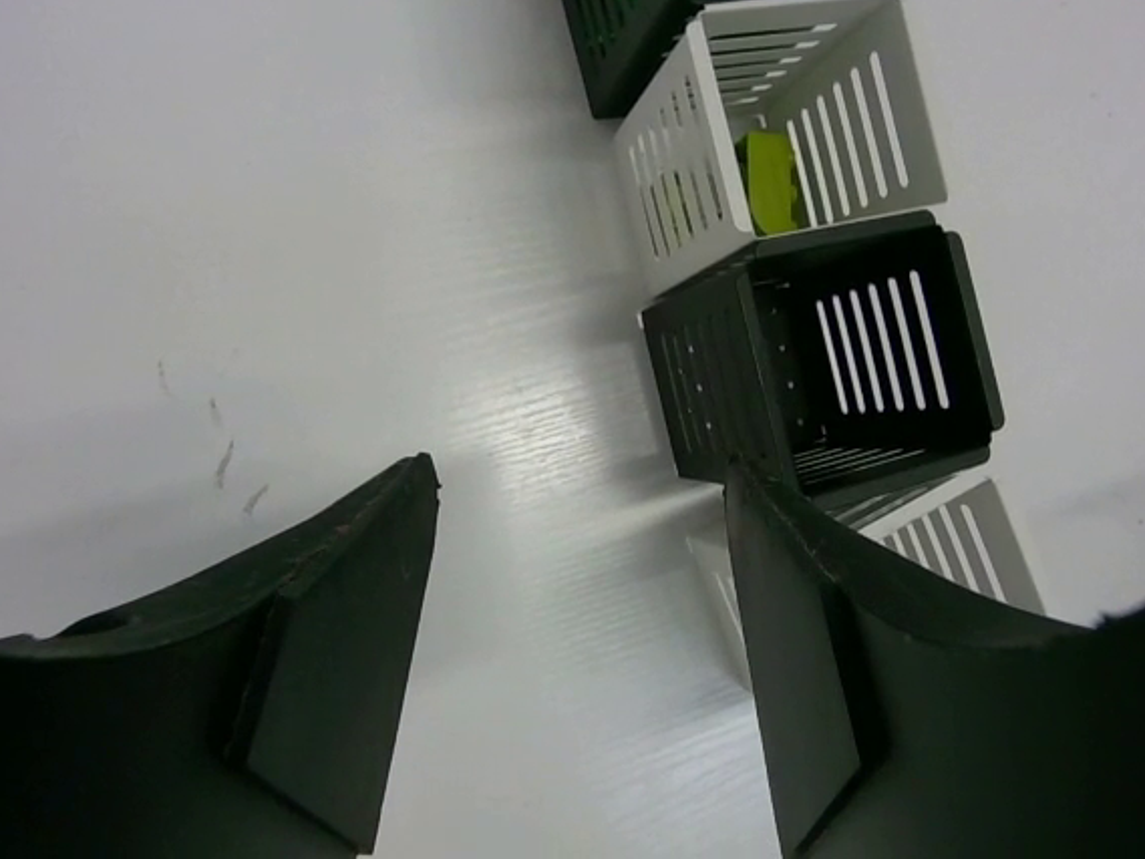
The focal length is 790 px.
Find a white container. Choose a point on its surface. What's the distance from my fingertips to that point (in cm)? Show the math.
Where the fingertips would meet: at (577, 475), depth ≈ 14.9 cm
White container: at (818, 73), depth ≈ 31.6 cm
Forward = object depth − fingertip depth = 31.6 − 14.9 = 16.7 cm
Right of the fingertips ≈ 8.9 cm
Down from the fingertips ≈ -14.1 cm
Distance = √(forward² + right² + down²) = √(16.7² + 8.9² + (-14.1)²) = 23.6 cm
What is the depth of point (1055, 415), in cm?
39.8
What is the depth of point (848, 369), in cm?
33.2
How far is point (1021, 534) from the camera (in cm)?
26.1
